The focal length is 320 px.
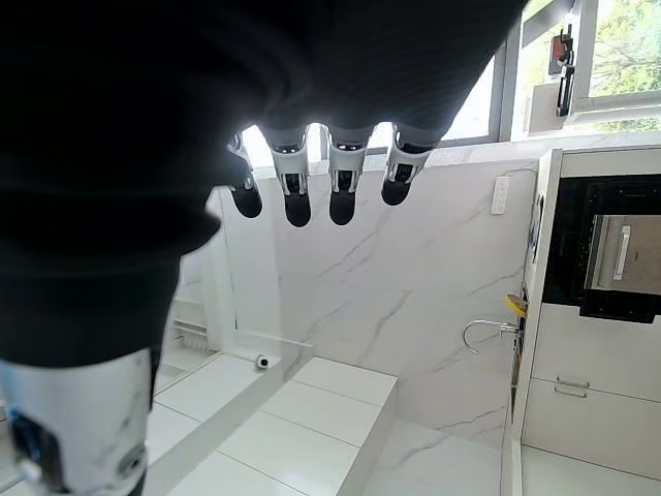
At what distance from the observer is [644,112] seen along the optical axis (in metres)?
1.23

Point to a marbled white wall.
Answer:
(413, 299)

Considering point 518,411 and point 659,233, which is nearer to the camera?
point 659,233

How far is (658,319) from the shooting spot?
4.313 feet

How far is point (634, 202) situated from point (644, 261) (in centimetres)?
21.5

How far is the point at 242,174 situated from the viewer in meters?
0.07

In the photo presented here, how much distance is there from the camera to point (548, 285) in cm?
145.6

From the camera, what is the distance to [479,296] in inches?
82.63

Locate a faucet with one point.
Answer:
(507, 328)

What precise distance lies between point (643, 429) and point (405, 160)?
2.06 m

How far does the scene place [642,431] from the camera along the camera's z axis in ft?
4.68

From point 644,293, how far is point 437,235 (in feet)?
3.52

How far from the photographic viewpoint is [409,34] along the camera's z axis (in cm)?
5.1

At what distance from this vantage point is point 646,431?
141.9 cm

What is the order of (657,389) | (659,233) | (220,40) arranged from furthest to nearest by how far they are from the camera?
(657,389) > (659,233) > (220,40)

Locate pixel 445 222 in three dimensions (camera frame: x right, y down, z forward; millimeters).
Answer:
(830, -281, 2087)

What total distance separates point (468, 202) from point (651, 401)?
1.27 meters

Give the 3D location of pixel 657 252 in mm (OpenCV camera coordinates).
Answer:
(1179, -49, 1111)

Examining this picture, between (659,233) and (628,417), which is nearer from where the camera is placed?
(659,233)
